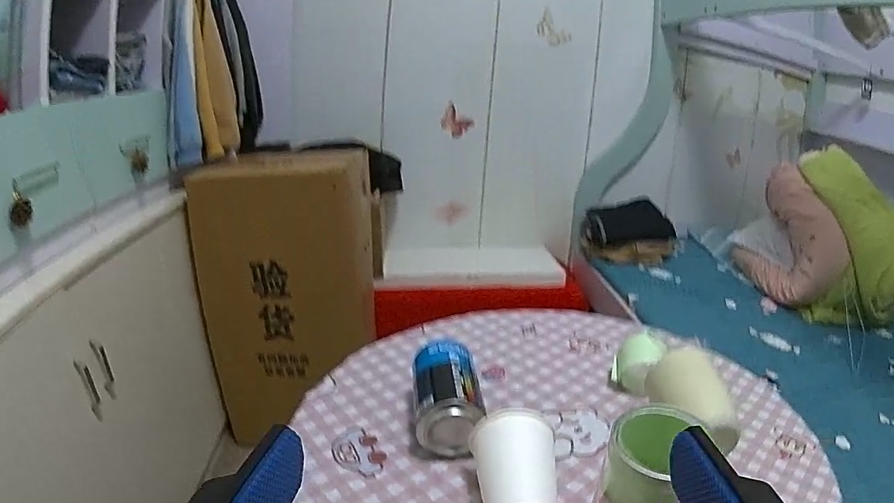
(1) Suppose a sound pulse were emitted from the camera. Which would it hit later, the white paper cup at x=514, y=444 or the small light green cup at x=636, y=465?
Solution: The white paper cup.
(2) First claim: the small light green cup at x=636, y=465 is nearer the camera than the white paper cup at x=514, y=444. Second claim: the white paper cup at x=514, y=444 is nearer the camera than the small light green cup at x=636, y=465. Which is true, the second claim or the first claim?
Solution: The first claim.
